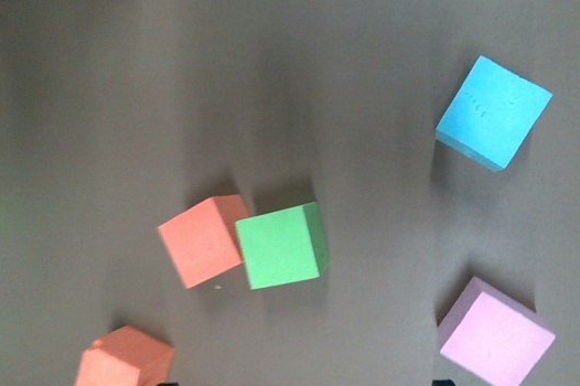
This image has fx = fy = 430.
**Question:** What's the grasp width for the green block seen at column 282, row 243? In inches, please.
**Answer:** 3.0 inches

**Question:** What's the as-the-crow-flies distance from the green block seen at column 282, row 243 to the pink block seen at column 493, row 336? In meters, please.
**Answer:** 0.178 meters

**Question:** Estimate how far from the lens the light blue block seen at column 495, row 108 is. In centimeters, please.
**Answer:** 30.4 centimeters

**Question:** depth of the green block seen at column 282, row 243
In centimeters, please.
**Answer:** 34.8 centimeters

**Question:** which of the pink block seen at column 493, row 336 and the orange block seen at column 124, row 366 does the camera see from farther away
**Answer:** the orange block

